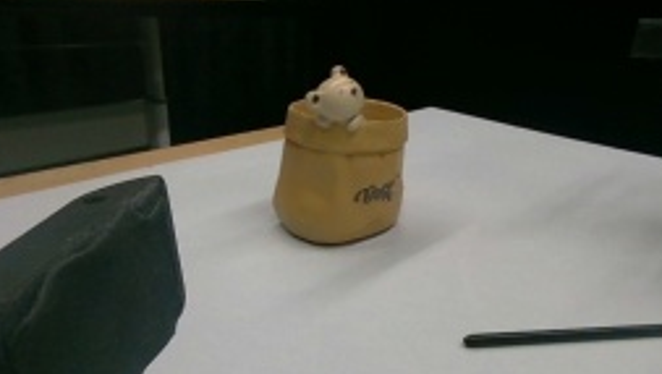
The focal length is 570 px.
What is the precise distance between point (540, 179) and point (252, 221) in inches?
10.54

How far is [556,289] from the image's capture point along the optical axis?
312 mm

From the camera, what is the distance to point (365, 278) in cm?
32.1

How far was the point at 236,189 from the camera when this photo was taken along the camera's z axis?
45.0cm

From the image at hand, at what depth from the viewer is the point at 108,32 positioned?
1830 millimetres

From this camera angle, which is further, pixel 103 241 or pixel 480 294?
pixel 480 294

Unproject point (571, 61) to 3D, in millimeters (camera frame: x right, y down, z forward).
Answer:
(423, -222, 958)

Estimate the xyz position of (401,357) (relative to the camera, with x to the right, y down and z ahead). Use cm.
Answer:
(3.2, 7.7, 25.2)

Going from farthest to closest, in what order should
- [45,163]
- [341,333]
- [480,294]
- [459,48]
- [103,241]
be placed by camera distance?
[45,163], [459,48], [480,294], [341,333], [103,241]

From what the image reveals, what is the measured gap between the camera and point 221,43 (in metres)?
2.346

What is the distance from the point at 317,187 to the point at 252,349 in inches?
4.53

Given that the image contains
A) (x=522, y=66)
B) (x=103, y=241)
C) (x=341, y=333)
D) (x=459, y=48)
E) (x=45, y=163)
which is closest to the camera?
(x=103, y=241)

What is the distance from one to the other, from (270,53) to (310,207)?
222.7 centimetres

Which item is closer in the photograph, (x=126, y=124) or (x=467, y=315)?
(x=467, y=315)

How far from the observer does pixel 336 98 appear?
0.320m

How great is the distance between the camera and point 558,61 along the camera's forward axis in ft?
3.206

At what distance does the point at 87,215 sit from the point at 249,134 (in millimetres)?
597

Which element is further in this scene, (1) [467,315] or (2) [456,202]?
(2) [456,202]

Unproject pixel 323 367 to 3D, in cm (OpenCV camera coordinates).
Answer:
(-0.3, 7.9, 24.7)

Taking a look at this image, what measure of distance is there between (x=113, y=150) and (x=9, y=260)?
1.947 metres

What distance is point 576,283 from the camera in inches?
12.45

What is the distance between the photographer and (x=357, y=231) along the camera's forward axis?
354 mm

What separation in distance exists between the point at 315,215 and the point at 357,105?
0.235ft
